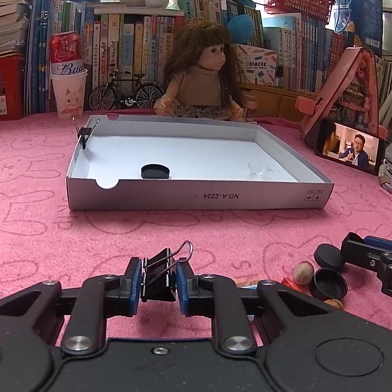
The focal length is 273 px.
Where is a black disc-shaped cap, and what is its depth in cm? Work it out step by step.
Pixel: (155, 171)
Endpoints: (141, 171), (169, 171)
Size in the image = 169 − 141 = 28 px
Actual size ≈ 3.5 cm
Distance from the camera = focal length × actual size ÷ size in the image = 273 × 3.5 ÷ 28 = 34.1 cm
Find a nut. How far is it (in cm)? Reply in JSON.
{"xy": [304, 271], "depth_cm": 19.4}
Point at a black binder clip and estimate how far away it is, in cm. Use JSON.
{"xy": [159, 281], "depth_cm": 14.6}
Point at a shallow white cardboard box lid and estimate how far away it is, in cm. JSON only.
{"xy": [198, 196], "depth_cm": 26.6}
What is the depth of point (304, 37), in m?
0.59
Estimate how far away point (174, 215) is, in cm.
26.7
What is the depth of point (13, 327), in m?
0.06
